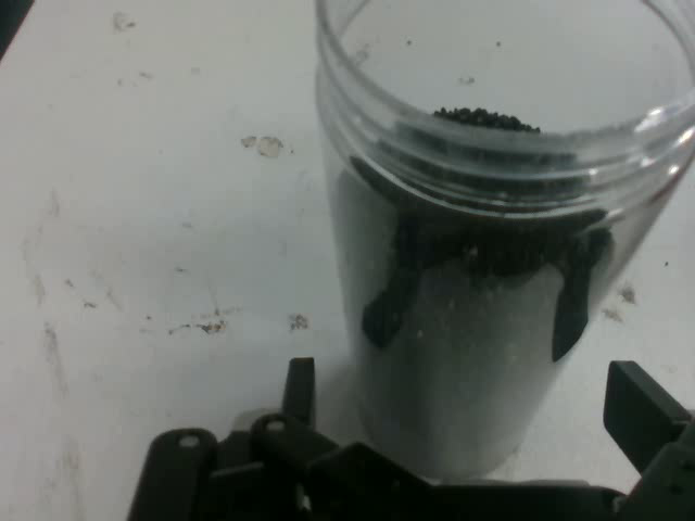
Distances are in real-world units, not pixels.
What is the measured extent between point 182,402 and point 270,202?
0.097m

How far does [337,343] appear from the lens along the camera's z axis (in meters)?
0.262

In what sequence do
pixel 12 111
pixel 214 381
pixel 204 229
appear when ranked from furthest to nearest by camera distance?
pixel 12 111
pixel 204 229
pixel 214 381

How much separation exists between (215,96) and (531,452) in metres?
0.224

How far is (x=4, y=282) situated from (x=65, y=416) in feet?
0.233

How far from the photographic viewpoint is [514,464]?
9.23 inches

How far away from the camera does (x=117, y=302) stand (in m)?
0.276

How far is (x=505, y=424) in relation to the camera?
20.1 centimetres

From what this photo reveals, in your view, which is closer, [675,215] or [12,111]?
[675,215]

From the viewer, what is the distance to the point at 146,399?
254 millimetres

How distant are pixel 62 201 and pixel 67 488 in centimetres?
13.2

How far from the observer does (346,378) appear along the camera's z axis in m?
0.254

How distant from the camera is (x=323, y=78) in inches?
12.82

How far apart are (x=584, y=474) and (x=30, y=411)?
0.676 feet

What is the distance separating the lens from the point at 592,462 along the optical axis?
0.234 metres

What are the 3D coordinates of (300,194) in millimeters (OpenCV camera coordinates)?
(-22, -30, 300)

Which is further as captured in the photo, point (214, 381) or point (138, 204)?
point (138, 204)

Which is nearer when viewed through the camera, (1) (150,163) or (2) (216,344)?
(2) (216,344)

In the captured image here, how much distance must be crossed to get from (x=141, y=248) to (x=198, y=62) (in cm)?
11.5

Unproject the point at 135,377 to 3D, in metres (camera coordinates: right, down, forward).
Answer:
(-0.083, 0.046, 0.259)

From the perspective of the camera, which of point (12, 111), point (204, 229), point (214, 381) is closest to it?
point (214, 381)

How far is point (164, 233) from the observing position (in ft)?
0.961

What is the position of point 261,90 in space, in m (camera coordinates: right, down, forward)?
(-0.044, -0.086, 0.334)
